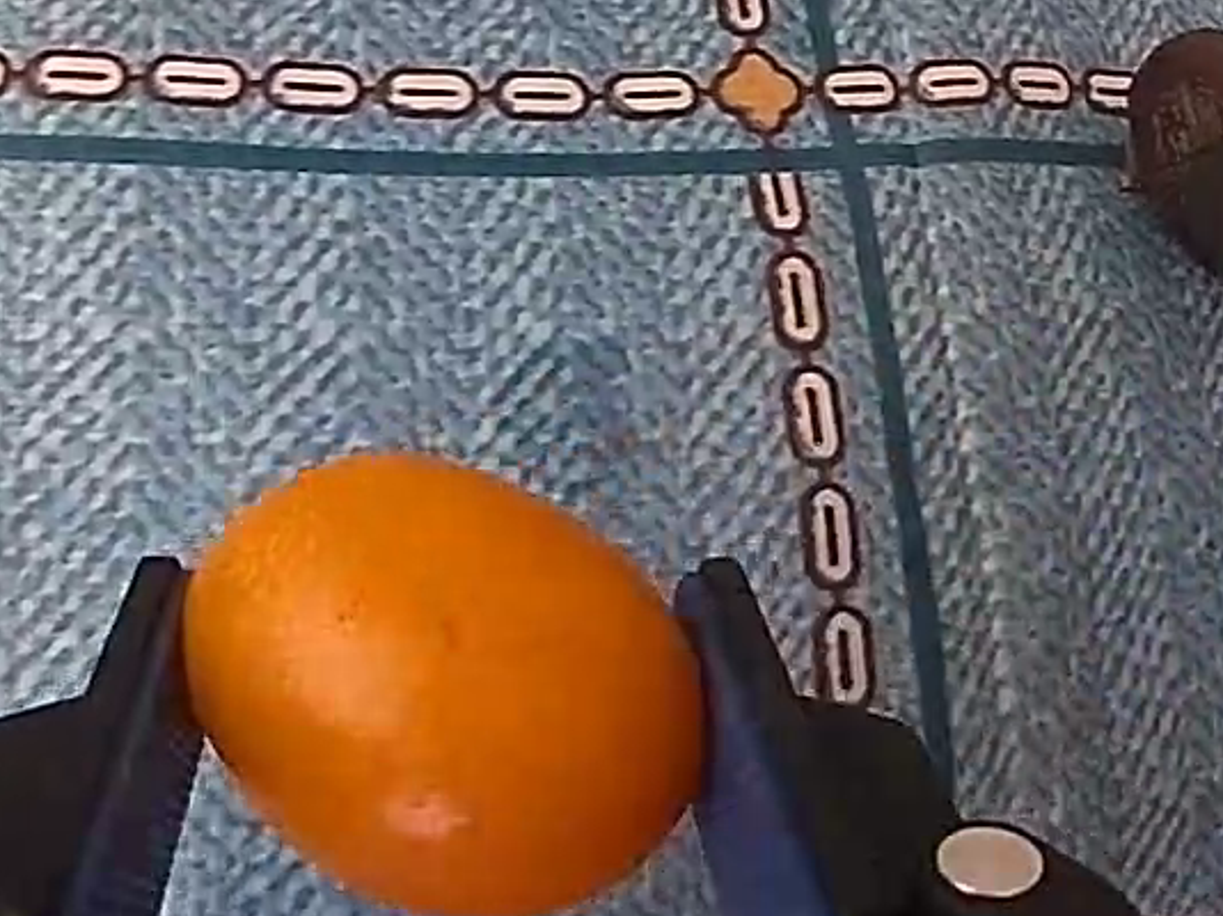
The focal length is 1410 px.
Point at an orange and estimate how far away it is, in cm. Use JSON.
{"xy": [438, 674], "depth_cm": 9.9}
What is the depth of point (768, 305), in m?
0.184
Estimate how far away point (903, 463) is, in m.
0.177
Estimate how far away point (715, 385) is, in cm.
17.9
